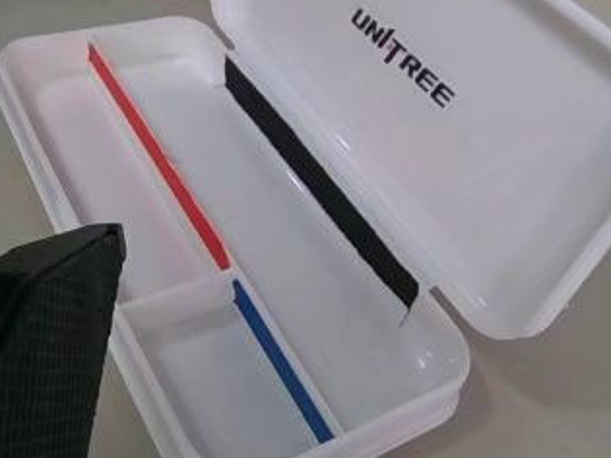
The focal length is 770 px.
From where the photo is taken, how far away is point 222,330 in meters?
0.232

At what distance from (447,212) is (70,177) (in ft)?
0.426

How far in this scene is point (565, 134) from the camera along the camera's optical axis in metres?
0.206

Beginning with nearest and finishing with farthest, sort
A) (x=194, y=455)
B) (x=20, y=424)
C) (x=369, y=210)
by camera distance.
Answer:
(x=20, y=424) < (x=194, y=455) < (x=369, y=210)

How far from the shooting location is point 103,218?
25.7 cm

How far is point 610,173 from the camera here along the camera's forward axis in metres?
0.197

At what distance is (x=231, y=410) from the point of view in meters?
0.215

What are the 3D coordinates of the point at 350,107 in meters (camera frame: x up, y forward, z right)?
(0.043, 0.272, 0.016)

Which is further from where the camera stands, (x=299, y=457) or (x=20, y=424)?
(x=299, y=457)

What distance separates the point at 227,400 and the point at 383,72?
0.390 feet

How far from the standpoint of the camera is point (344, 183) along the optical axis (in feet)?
0.872

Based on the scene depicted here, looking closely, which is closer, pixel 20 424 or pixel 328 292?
pixel 20 424

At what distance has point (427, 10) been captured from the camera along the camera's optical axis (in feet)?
0.788

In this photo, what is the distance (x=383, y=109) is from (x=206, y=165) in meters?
0.069

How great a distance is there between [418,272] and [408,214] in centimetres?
2.2

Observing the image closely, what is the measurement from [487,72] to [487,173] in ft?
0.099

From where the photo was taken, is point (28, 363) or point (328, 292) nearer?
point (28, 363)

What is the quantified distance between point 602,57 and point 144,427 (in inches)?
6.20

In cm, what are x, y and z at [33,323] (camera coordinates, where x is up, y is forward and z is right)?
(-0.9, 7.4, -2.6)

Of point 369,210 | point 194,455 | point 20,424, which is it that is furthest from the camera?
point 369,210

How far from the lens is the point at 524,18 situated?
0.213 meters

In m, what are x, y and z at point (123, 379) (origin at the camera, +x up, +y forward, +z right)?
(-0.042, 0.219, -0.051)

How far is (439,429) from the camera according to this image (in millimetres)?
220
